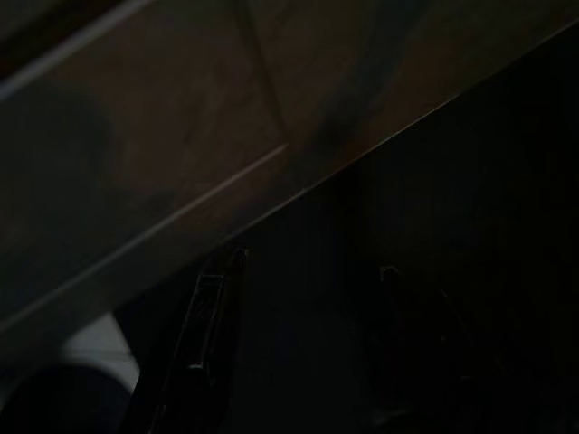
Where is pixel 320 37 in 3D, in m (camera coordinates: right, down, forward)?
(0.024, -0.136, 0.292)

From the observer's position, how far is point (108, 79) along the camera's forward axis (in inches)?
8.39

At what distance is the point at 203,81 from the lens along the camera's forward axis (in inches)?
10.21

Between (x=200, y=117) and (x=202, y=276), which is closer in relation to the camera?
(x=202, y=276)

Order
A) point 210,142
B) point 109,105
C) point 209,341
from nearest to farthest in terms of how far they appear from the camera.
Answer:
point 209,341
point 109,105
point 210,142

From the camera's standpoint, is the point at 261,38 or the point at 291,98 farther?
the point at 291,98

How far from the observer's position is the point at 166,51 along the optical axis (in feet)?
0.720

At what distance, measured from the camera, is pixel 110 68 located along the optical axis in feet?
0.683

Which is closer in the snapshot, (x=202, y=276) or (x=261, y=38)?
(x=202, y=276)

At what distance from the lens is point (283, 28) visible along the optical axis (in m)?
0.260

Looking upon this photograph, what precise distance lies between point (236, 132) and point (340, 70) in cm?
11.4

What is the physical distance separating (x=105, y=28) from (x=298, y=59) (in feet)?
0.502

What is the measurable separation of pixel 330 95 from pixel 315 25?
0.101 m

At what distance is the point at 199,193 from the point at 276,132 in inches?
4.16

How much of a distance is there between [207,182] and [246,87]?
127 mm

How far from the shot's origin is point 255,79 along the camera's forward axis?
28.9 cm

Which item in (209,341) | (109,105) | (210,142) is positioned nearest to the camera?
(209,341)

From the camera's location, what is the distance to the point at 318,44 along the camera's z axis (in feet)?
0.977

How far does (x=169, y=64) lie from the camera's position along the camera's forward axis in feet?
0.750

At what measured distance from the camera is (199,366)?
2.67 inches

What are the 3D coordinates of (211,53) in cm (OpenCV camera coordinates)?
(-5.1, -10.2, 24.1)

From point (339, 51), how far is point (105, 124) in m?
0.200

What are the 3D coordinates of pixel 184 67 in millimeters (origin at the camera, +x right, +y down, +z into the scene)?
(-68, -92, 238)
